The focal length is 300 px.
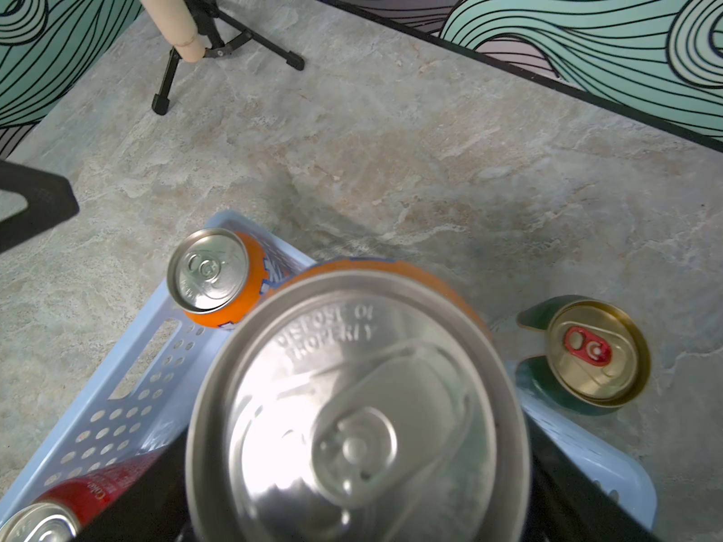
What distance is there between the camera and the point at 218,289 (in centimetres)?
19.3

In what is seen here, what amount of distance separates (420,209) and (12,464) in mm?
443

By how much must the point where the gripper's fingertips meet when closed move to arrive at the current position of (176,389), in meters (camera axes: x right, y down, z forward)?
(-0.170, 0.053, 0.185)

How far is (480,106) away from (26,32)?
1.971ft

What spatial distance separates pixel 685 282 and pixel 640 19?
0.785 ft

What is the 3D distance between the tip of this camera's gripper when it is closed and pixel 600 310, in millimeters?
170

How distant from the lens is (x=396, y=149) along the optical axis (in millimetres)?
362

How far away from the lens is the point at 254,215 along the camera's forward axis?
0.342m

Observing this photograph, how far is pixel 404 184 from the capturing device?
1.133 ft

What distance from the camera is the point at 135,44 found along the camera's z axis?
1.528ft

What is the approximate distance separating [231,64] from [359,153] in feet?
0.798

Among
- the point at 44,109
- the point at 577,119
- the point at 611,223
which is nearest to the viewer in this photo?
the point at 611,223

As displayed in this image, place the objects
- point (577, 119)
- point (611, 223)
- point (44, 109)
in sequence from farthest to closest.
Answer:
1. point (44, 109)
2. point (577, 119)
3. point (611, 223)

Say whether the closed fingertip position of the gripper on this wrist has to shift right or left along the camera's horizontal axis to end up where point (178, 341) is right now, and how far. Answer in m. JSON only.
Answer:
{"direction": "left", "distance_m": 0.160}

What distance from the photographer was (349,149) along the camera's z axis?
0.365 metres

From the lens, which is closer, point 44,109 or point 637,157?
point 637,157

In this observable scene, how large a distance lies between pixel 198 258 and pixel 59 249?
277 mm

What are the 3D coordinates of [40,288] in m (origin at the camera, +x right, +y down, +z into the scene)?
(-0.350, 0.018, 0.324)

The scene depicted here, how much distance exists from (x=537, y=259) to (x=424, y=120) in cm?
20.0

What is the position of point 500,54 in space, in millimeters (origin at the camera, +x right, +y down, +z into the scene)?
(170, -248, 375)

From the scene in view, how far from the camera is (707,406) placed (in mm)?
259

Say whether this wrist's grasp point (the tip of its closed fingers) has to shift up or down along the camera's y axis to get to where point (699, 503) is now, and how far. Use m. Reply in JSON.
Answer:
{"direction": "down", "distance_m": 0.114}

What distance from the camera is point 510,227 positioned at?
1.056 feet

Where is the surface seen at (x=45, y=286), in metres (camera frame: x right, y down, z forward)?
(-0.345, 0.015, 0.325)

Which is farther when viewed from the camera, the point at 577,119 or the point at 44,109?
the point at 44,109

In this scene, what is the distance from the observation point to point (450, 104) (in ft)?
1.247

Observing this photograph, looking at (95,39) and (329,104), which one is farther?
(95,39)
